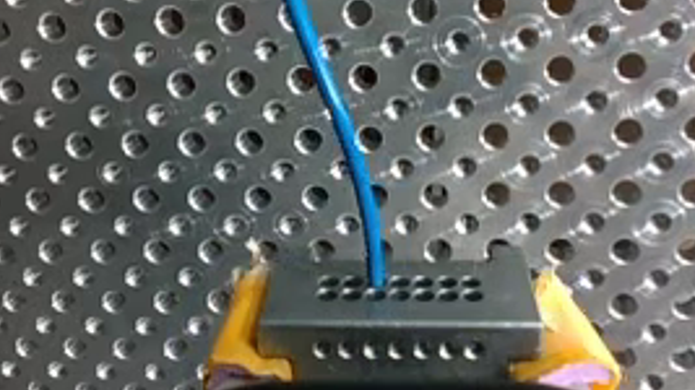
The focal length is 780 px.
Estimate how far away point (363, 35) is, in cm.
24.0
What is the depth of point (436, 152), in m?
0.250
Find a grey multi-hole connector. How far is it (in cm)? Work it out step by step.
Pixel: (436, 328)
Endpoints: (264, 314), (537, 314)
Size in the image = 537 - 264 = 273 px
Real size ~ 4.3 cm
Distance from the camera = focal length * real size / size in the image = 780 * 4.3 / 273 = 12.3 cm
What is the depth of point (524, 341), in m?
0.121
